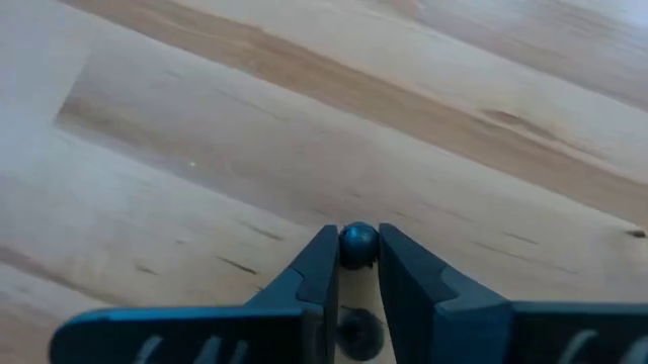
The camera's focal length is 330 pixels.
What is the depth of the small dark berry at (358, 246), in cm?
10.0
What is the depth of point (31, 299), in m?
0.107
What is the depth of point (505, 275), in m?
0.114
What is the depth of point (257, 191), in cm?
11.5
